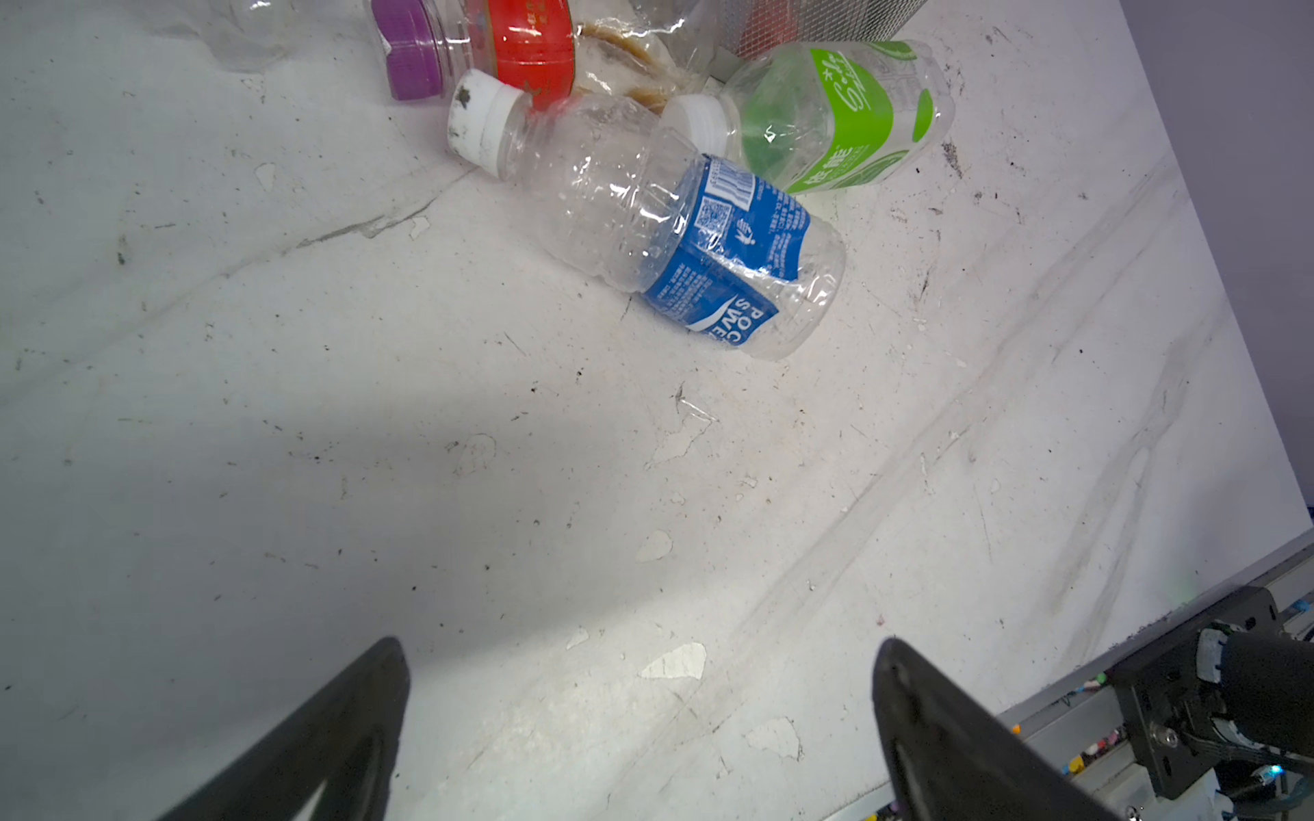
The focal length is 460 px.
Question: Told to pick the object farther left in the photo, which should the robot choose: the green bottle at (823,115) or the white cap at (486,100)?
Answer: The white cap.

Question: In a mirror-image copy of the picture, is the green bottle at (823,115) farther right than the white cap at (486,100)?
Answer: No.

